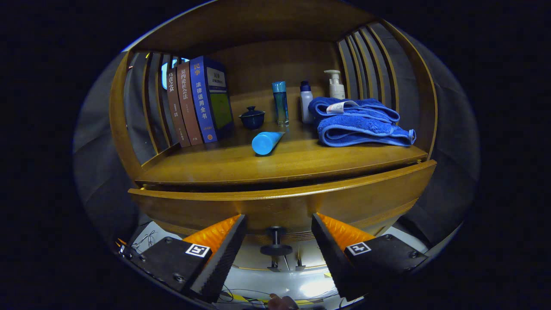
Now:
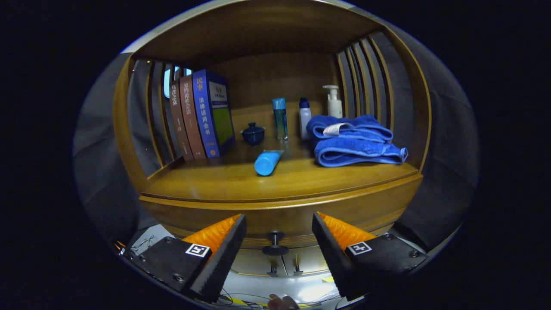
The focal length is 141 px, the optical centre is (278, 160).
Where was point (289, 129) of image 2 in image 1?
[290, 113]
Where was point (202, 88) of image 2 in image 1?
[200, 73]
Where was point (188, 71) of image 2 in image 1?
[186, 60]
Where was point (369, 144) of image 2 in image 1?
[376, 123]
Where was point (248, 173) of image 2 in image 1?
[246, 154]
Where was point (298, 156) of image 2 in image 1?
[300, 137]
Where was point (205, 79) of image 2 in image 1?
[202, 65]
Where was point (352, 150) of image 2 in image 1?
[358, 128]
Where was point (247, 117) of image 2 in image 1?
[247, 102]
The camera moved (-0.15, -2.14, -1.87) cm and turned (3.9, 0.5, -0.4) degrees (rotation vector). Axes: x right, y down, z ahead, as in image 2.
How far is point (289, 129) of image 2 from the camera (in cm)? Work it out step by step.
Match in image 1: (290, 113)
Lens distortion: too large to triangulate
Estimated depth ≈ 47.1 cm
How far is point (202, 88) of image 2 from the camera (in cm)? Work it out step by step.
Match in image 1: (200, 73)
Lens distortion: too large to triangulate
Estimated depth ≈ 26.9 cm
